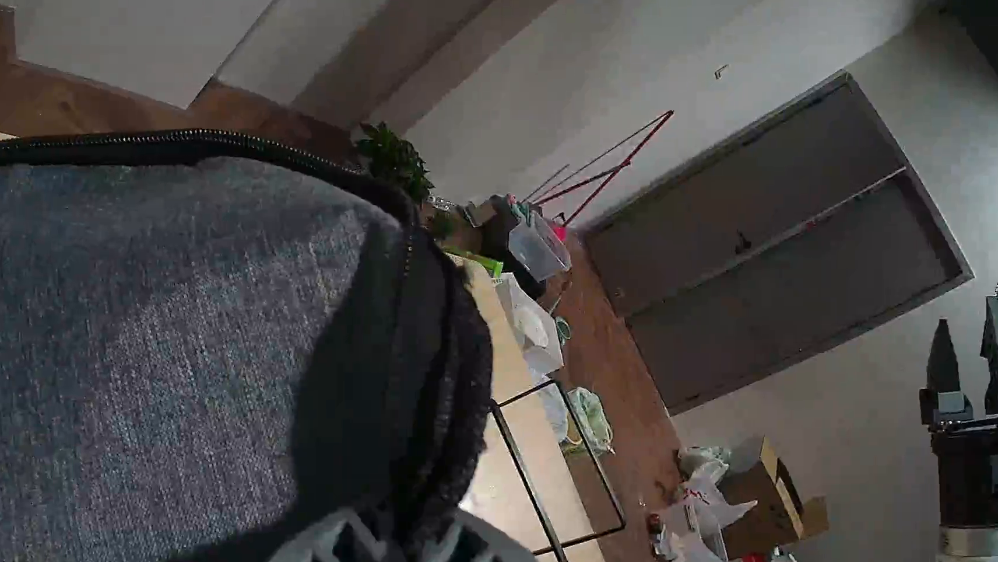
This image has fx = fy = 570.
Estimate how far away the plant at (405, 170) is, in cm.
200.5
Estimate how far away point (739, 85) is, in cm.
307.0
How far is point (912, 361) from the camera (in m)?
3.061
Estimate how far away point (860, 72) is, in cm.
319.9
